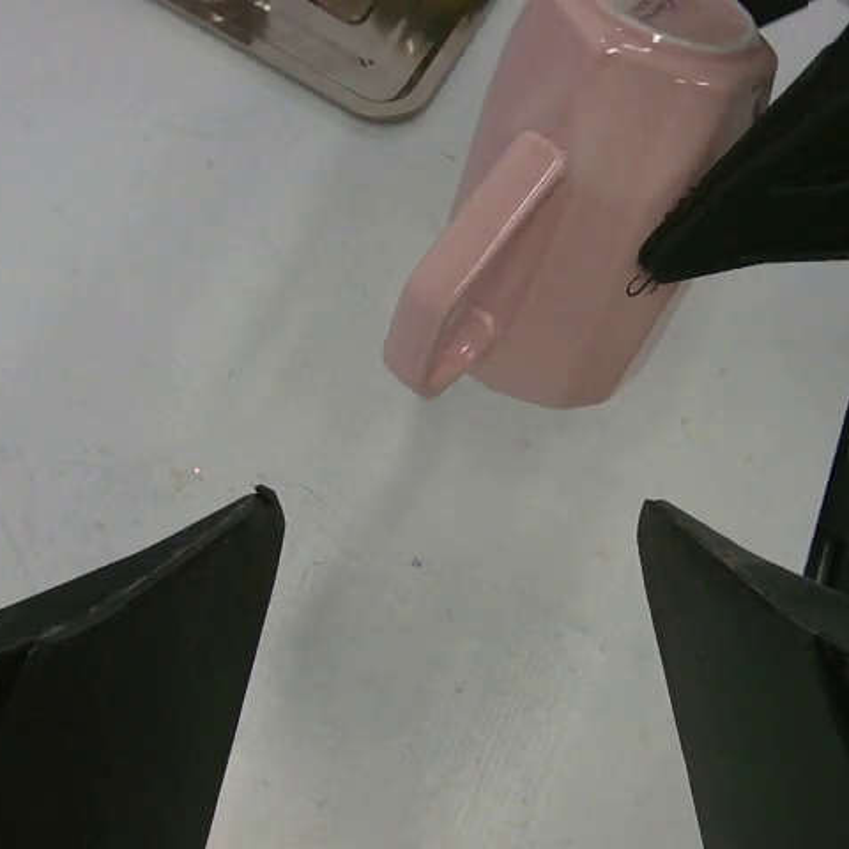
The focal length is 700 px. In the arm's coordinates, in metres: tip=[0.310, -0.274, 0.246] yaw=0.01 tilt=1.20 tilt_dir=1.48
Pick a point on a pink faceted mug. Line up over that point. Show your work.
Pink faceted mug: pixel (618, 98)
Spot straight below the gripper: (361, 592)
Error right in the image ~ 0.030 m
Error up in the image ~ 0.094 m
Image right, in the arm's axes = (cos(yaw), sin(yaw)) = (cos(0.01), sin(0.01)) = (1.000, 0.010)
Image up, in the arm's axes = (-sin(yaw), cos(yaw)) = (-0.010, 1.000)
Move = error right * image right + error up * image up = 0.030 * (1.000, 0.010) + 0.094 * (-0.010, 1.000) = (0.029, 0.094) m
New position = tip + move = (0.310, -0.274) + (0.029, 0.094) = (0.339, -0.180) m
Length of the move = sqrt(0.029**2 + 0.094**2) = 0.098 m
Lined up before moving (within 0.02 m)? 0.098 >= 0.02, so no
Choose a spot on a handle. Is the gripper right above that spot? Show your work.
Handle: pixel (444, 322)
Spot straight below the gripper: (361, 592)
Error right in the image ~ -0.001 m
Error up in the image ~ 0.051 m
Image right, in the arm's axes = (cos(yaw), sin(yaw)) = (cos(0.01), sin(0.01)) = (1.000, 0.010)
Image up, in the arm's axes = (-sin(yaw), cos(yaw)) = (-0.010, 1.000)
Move = error right * image right + error up * image up = -0.001 * (1.000, 0.010) + 0.051 * (-0.010, 1.000) = (-0.002, 0.051) m
New position = tip + move = (0.310, -0.274) + (-0.002, 0.051) = (0.308, -0.223) m
Length of the move = sqrt((-0.002)**2 + 0.051**2) = 0.051 m
Lined up (within 0.02 m)? 0.051 >= 0.02, so no
